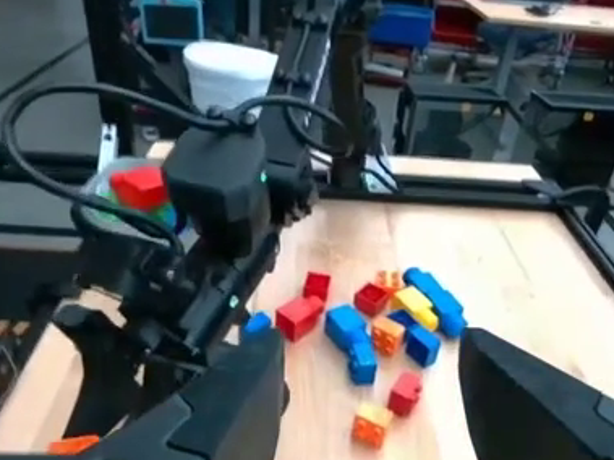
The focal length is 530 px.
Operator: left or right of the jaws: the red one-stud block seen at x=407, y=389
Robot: right
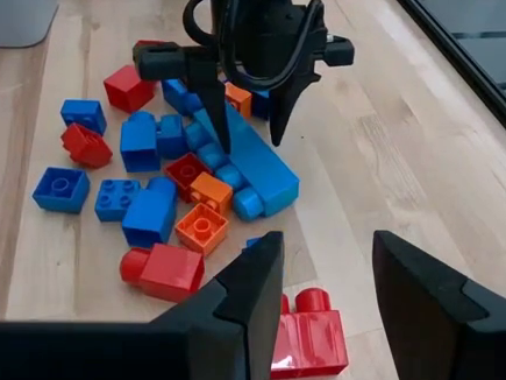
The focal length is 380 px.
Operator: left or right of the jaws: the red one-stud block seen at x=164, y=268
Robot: left
